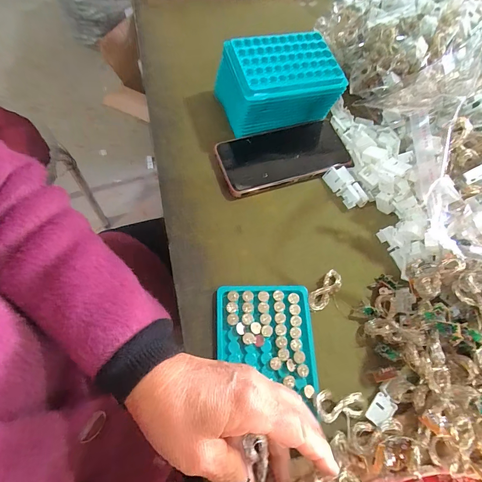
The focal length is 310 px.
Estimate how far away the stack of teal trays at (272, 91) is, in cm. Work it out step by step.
Edge pixels: (214, 85), (347, 85)
Real size ~ 17.0 cm
Size in the image = 347 - 214 = 133 px
Depth = focal length * real size / size in the image = 310 * 17.0 / 133 = 39.6 cm
